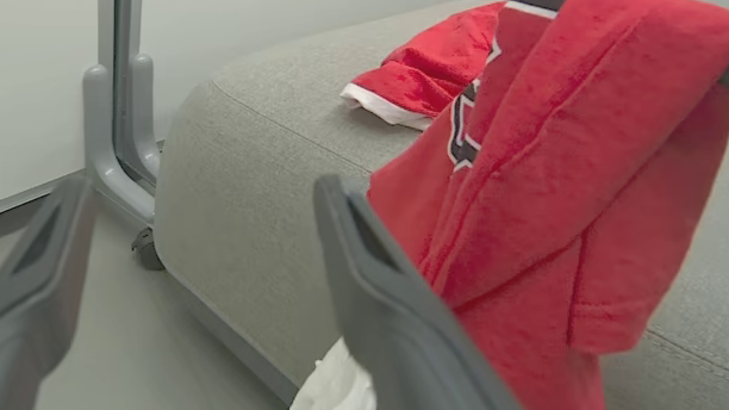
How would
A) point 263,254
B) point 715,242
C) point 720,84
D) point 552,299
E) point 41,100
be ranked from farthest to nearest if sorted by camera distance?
1. point 41,100
2. point 263,254
3. point 715,242
4. point 552,299
5. point 720,84

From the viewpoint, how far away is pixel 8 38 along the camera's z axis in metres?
0.59

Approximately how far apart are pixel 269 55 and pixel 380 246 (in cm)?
53.8

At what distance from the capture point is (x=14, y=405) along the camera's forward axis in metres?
0.07

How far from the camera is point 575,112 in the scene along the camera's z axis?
0.20 meters

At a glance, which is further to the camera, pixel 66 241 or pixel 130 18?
pixel 130 18

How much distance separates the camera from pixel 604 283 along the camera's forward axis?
220 millimetres

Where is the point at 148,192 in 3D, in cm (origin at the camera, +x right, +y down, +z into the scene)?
(-32.9, -1.7, 84.9)

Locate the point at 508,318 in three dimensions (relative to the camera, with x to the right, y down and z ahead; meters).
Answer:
(0.050, 0.041, 0.233)

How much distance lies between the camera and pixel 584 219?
0.699 feet

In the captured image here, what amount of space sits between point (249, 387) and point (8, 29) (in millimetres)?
507

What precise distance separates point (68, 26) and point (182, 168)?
28.3 centimetres

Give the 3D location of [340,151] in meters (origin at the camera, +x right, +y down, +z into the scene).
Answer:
(-0.020, -0.043, 0.474)

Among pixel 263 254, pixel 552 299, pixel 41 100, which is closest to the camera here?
pixel 552 299

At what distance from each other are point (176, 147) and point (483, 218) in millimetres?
424

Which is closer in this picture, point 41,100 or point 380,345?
point 380,345

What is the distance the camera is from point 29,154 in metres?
0.70

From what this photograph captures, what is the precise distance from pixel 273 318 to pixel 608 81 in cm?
39.8

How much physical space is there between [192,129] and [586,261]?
41.7cm

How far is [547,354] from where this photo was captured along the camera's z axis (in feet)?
0.77

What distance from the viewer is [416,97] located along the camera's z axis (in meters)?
0.47

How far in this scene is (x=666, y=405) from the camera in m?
0.38

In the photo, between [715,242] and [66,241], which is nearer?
[66,241]
